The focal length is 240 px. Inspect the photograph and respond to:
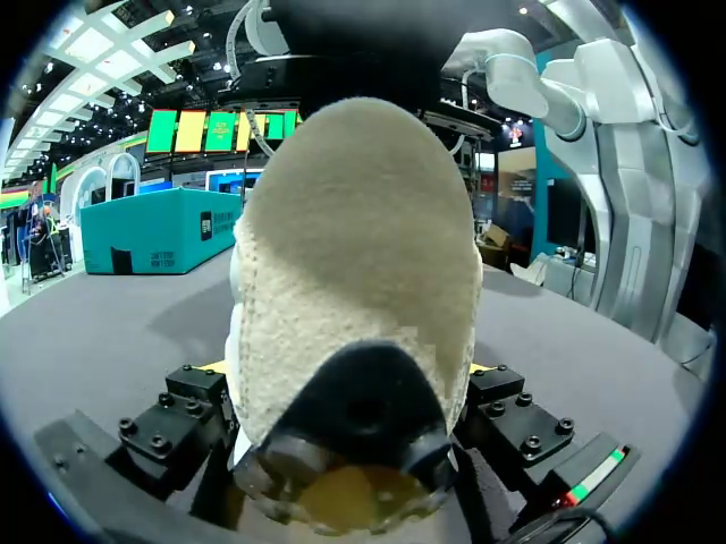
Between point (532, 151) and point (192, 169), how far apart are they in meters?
7.07

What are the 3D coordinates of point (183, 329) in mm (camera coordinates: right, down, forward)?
(-154, 52, 170)

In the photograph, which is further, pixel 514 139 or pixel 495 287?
pixel 514 139

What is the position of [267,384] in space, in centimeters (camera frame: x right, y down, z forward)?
(-2.1, 2.6, 4.9)

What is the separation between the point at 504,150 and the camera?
364.9 centimetres

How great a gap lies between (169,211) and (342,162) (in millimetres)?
379

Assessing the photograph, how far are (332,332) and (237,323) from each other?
0.079ft

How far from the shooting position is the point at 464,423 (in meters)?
0.07

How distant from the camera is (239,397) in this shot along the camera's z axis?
0.05 meters

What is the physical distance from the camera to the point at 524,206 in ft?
11.05

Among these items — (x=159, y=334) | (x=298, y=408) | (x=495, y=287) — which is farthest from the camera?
(x=495, y=287)

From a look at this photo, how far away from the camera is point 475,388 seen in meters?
0.07

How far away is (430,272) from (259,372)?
0.05m

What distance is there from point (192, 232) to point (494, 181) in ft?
16.88

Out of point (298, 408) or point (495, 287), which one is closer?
point (298, 408)

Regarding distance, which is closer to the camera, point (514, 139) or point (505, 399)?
point (505, 399)

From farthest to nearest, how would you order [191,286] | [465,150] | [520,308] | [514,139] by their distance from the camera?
1. [514,139]
2. [465,150]
3. [191,286]
4. [520,308]

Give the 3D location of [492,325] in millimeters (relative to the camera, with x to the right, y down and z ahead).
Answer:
(138, 55, 209)

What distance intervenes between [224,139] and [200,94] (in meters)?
1.46

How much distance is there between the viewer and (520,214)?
348.5cm

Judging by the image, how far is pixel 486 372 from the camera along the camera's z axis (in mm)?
73

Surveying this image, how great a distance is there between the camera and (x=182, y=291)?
9.94 inches

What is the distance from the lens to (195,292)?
9.95 inches
